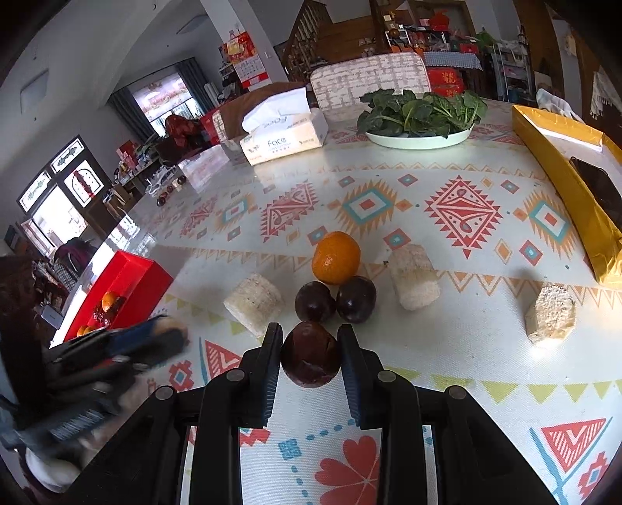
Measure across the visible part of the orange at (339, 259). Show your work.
Actual size ≈ 3.1 cm
Edge pixels: (314, 251), (359, 266)
Size in pixels = √((359 − 314)² + (266 − 251)²) = 47 px
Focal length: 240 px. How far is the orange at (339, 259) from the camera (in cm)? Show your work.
Distance from the camera = focal length × actual size / size in pixels = 240 × 3.1 / 47 = 15.8 cm
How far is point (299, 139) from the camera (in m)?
0.34
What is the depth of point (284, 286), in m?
0.19
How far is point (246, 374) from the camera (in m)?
0.08
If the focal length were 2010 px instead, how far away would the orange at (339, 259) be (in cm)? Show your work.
Distance from the camera = focal length × actual size / size in pixels = 2010 × 3.1 / 47 = 132.6 cm
